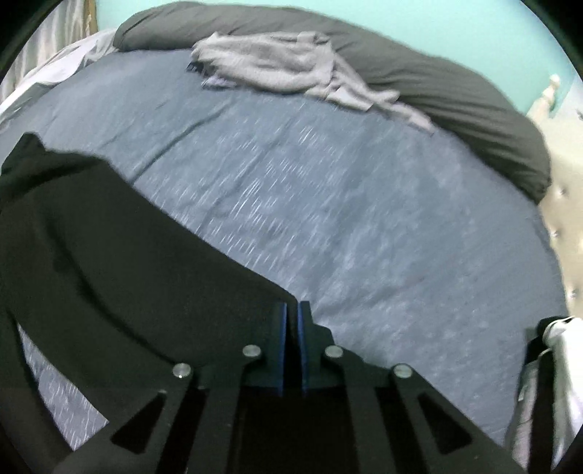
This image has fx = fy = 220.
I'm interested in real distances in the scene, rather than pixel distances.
The distance of the spot at pixel (459, 320) from the spot at pixel (312, 185) is about 212 millimetres.
Of the spot at pixel (322, 180) and the spot at pixel (397, 277), the more remote from the camera is the spot at pixel (322, 180).
The camera sees the spot at pixel (312, 185) at a depth of 226 millimetres.
